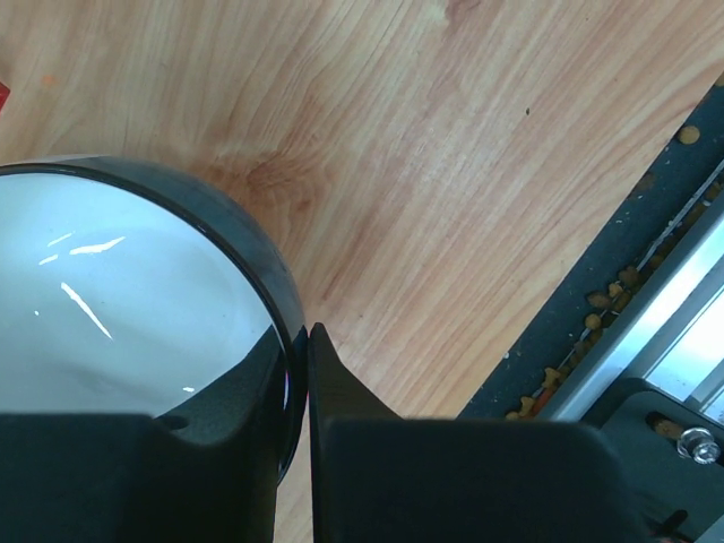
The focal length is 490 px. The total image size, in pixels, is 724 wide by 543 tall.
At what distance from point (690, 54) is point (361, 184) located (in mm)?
114

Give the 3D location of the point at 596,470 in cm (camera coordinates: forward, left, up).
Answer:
(3.4, -1.5, -1.3)

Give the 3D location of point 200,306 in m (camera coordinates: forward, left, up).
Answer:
(0.150, 0.051, -0.011)

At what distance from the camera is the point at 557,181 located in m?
0.176

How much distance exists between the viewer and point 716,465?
8.28 inches

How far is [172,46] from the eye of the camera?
155mm

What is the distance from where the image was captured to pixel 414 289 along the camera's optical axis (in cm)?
18.5

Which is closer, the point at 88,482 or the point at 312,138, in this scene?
the point at 88,482

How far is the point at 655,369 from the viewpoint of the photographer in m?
0.204

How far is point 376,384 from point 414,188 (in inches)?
3.10

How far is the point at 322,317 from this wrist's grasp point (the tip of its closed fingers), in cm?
3.9

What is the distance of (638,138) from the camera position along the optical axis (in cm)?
17.3

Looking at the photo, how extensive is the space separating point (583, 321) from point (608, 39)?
11.1cm

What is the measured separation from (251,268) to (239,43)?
0.086 meters

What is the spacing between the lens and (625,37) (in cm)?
16.3

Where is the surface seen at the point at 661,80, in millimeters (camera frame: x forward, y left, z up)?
(168, -98, 63)

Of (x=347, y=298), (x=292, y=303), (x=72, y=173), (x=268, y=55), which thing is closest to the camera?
(x=72, y=173)

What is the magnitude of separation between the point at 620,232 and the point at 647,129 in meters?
0.047

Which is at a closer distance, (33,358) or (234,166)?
(33,358)

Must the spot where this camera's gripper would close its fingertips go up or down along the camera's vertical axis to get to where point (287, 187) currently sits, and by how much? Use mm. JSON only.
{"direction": "up", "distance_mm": 49}

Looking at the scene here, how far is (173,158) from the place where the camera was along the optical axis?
16.6 centimetres

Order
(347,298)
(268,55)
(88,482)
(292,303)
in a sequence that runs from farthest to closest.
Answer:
1. (347,298)
2. (268,55)
3. (292,303)
4. (88,482)

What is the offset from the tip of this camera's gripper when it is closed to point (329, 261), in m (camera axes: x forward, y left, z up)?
(0.032, -0.007, 0.022)

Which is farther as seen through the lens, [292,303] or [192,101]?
[192,101]

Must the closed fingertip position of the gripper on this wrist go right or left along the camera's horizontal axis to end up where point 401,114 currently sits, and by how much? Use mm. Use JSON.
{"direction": "right", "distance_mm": 32}

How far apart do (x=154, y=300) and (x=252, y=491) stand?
0.350ft

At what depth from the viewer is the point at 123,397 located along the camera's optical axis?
15.3 cm
